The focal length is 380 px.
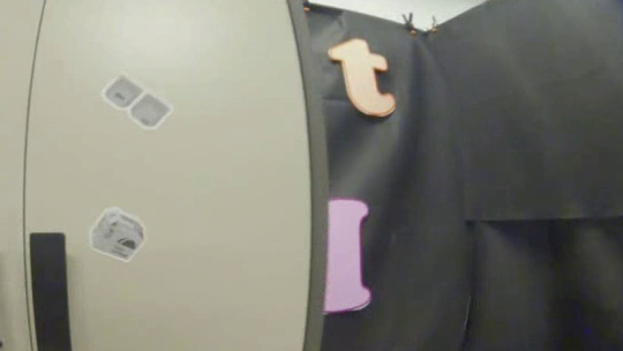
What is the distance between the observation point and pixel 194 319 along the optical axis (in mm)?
279

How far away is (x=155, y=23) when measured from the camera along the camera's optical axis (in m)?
0.31

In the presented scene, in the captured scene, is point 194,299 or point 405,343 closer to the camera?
point 194,299

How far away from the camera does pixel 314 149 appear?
1.104 feet

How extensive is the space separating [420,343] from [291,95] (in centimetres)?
100.4

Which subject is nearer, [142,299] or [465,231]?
[142,299]

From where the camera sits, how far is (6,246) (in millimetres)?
230

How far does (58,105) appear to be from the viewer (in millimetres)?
266

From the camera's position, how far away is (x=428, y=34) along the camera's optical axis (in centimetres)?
125.8

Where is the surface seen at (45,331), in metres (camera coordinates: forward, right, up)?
(0.205, -0.198, -0.136)

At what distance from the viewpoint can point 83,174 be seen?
0.867ft

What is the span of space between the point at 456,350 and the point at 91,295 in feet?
3.90

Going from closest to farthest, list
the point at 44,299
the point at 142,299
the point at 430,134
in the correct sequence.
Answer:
the point at 44,299
the point at 142,299
the point at 430,134

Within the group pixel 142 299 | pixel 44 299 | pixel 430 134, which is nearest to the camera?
pixel 44 299

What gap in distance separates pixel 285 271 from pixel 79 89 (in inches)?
10.27

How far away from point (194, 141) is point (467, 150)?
3.432 ft

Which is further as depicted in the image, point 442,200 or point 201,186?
point 442,200

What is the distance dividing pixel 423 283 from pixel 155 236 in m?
0.95

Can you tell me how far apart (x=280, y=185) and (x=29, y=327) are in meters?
0.27

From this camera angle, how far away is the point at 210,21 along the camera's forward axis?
33.3 centimetres

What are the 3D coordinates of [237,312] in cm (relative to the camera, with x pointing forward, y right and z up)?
(29.3, -5.9, -13.2)

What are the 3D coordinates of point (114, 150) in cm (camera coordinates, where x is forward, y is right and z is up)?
(27.7, -16.0, 2.8)

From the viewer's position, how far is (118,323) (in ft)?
0.83
